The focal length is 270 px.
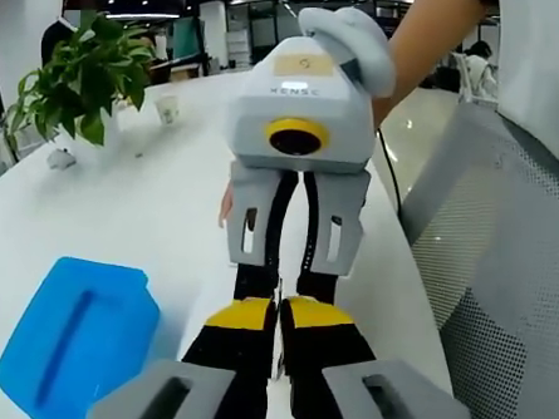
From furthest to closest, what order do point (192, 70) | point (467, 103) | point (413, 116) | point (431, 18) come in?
point (413, 116), point (192, 70), point (467, 103), point (431, 18)

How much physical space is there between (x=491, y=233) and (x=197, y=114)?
0.782 metres

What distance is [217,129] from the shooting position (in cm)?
60.6

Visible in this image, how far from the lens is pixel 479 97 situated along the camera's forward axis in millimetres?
1459

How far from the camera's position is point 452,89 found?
3.753 meters

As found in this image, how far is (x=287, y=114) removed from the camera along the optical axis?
3.97 inches

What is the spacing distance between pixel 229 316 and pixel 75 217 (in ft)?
1.357

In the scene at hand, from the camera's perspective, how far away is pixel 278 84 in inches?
3.82

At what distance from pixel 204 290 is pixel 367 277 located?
0.521 feet

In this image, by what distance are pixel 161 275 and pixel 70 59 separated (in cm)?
49.5

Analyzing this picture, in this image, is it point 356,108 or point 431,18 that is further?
point 431,18

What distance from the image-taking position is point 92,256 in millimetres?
281

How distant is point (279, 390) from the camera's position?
164 mm

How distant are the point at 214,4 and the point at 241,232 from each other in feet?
21.743

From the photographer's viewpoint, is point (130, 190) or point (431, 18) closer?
point (431, 18)

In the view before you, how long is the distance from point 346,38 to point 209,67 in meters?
1.816

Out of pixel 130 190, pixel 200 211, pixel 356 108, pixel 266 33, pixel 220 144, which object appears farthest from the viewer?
pixel 266 33

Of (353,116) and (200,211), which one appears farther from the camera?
(200,211)

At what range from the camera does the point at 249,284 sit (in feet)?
0.481

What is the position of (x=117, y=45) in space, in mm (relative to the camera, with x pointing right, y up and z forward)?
(-343, 332, 397)

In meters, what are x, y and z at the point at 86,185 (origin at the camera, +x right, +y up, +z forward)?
(-0.399, 0.039, 0.440)

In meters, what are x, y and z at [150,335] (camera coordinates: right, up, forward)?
(-0.112, -0.115, 0.196)

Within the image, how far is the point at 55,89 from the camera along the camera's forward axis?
0.337 metres
